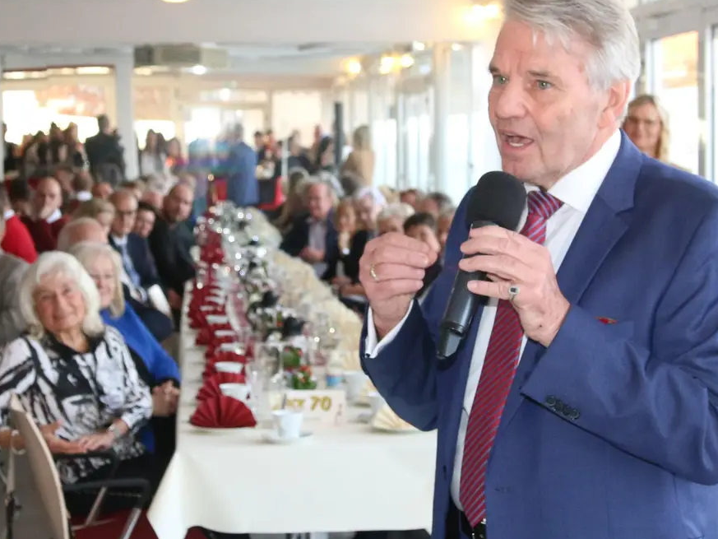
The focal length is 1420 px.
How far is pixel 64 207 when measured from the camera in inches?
527

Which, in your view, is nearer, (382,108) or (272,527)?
(272,527)

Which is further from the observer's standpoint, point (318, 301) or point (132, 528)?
point (318, 301)

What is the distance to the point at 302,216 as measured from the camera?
36.5 feet

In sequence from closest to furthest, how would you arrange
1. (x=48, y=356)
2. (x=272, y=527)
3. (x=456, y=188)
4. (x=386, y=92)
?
(x=272, y=527) → (x=48, y=356) → (x=456, y=188) → (x=386, y=92)

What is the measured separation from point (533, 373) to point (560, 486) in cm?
18

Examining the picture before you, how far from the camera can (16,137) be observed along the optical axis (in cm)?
2471

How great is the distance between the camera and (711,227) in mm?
1804

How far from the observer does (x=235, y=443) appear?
156 inches

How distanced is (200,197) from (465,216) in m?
19.8

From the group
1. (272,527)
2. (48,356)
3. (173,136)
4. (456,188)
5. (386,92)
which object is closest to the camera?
(272,527)

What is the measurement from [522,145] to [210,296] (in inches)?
227

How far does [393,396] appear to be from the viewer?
2189 mm

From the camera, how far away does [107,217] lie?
8.82 m

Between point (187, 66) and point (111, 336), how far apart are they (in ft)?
53.7

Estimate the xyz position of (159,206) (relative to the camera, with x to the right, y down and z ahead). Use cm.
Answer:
(-171, -55, 1215)

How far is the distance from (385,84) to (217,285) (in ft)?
58.6

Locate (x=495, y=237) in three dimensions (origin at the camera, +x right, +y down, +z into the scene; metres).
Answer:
(0.16, -0.04, 1.65)

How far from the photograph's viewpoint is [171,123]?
3233 centimetres

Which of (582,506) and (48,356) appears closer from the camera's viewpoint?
(582,506)

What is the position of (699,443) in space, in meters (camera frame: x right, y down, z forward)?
(0.41, 0.21, 1.75)

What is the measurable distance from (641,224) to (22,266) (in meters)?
5.81

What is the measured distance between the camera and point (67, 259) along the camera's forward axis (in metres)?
4.92
